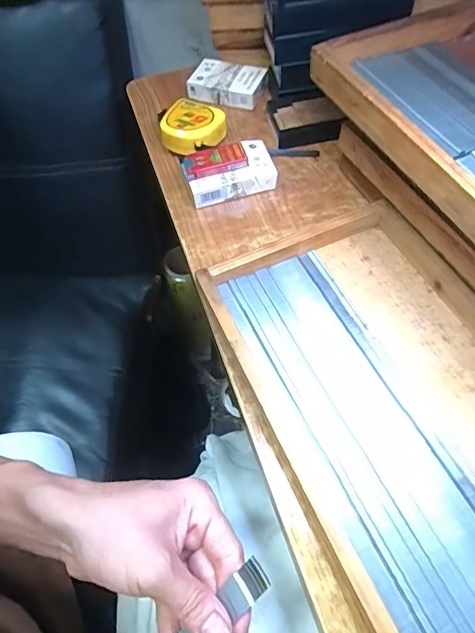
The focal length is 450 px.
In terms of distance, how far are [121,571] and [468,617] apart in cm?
20.9

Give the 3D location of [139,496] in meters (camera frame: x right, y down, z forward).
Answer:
(-0.063, 0.116, 0.289)

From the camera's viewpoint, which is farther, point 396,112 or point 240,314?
point 240,314

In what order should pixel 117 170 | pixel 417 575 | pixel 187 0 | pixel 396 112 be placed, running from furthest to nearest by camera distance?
pixel 117 170, pixel 187 0, pixel 396 112, pixel 417 575

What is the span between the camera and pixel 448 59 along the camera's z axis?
39.8 cm

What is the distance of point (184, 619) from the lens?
0.878 ft

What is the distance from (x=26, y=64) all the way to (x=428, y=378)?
0.73m

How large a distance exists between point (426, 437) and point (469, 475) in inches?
1.40

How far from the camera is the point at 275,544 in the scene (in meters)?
0.38

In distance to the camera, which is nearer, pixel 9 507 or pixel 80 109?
pixel 9 507

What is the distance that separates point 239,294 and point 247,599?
0.760 ft

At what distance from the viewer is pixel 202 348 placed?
3.865 ft

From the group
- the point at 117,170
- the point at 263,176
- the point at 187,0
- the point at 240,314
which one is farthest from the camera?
the point at 117,170

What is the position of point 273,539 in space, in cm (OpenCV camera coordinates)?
(3.0, 19.0, 38.2)

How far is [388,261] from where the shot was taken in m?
0.42

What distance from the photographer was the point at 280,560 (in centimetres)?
36.9

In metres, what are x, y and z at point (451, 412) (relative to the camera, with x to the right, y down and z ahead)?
(0.161, 0.072, 0.338)

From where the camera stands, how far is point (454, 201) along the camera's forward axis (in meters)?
0.29

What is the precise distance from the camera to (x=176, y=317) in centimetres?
113.6

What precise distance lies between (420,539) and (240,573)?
11.9cm

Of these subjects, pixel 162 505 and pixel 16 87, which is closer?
pixel 162 505

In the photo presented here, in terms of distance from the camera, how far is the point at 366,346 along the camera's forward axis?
372mm

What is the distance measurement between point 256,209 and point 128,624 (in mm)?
399
